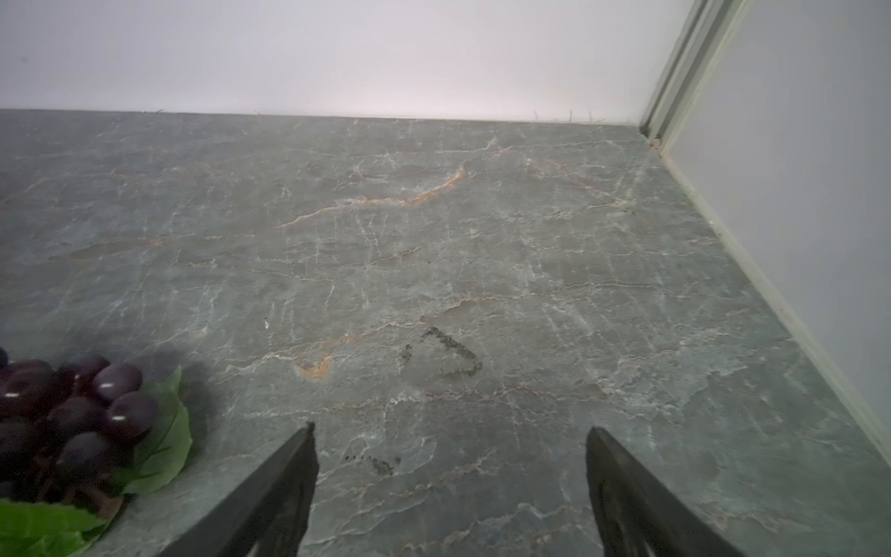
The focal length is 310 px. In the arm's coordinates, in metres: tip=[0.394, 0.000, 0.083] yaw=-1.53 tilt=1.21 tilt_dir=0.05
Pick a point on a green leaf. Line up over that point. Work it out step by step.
Green leaf: pixel (162, 451)
Where the gripper would land: (447, 492)
Offset right in the image ≈ -0.136 m
Offset up in the image ≈ 0.015 m
Image right, in the arm's axes = (cos(yaw), sin(yaw)) = (cos(-1.53), sin(-1.53)) = (0.041, -0.999)
Image up, in the arm's axes = (-sin(yaw), cos(yaw)) = (0.999, 0.041)
Move = offset right × image right + offset up × image up = -0.136 × (0.041, -0.999) + 0.015 × (0.999, 0.041) = (0.009, 0.136) m
New position = tip + move = (0.394, 0.000) + (0.009, 0.136) = (0.403, 0.136) m
Distance to move = √(0.009² + 0.136²) = 0.136 m
Lined up before moving (within 0.02 m)? 0.136 ≥ 0.02, so no
